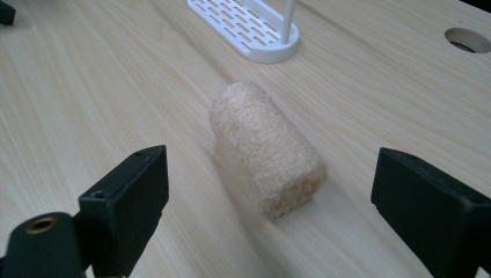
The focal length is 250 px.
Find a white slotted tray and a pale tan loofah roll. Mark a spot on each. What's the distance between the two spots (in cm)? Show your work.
White slotted tray: at (244, 20), depth ~ 29.3 cm
Pale tan loofah roll: at (277, 160), depth ~ 13.6 cm
Gap across the image ~ 15.1 cm
Depth gap = 29.3 - 13.6 = 15.7 cm
Total distance = sqrt(gap across the image**2 + depth gap**2) = sqrt(15.1**2 + 15.7**2) = 21.8 cm
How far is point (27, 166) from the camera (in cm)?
18.1
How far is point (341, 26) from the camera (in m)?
0.298
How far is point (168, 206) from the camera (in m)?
0.168
